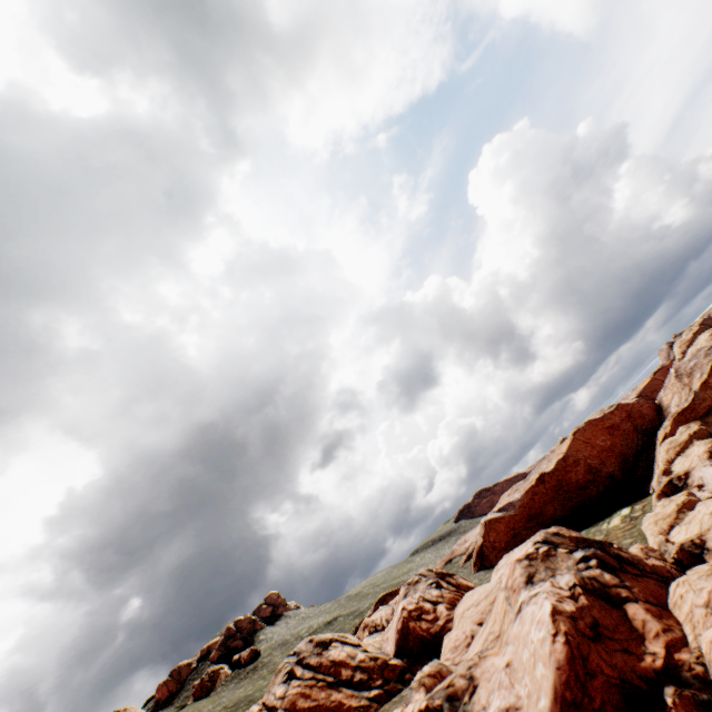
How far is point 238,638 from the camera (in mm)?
74312

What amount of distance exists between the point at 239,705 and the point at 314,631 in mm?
19724

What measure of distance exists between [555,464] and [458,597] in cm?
2544

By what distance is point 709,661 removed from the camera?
47.0 ft

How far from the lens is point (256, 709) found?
31766 millimetres

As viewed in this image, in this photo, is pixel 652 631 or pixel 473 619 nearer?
pixel 652 631

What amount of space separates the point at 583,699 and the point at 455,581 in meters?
31.1

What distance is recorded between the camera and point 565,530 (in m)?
44.8

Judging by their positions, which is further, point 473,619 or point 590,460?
point 590,460

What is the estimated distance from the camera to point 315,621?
73.9 metres

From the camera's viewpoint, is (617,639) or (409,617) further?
(409,617)

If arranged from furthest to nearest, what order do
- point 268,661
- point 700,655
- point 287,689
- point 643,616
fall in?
point 268,661 > point 287,689 > point 643,616 > point 700,655

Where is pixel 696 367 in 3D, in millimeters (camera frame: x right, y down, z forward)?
(46304, 1586, 48344)

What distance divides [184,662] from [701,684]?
93217 millimetres

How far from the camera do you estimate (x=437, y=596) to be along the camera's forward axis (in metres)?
39.6

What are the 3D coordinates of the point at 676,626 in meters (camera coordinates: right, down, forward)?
(14.88, 12.56, 16.50)

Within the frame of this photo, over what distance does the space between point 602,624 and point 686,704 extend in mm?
3689

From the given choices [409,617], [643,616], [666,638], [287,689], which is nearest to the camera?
[666,638]

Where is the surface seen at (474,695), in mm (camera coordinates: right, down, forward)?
(6838, 19616, 20547)

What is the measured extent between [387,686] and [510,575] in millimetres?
17299

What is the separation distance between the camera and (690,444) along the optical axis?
37.4 metres

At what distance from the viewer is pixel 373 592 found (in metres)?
76.1

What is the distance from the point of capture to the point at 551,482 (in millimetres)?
53594
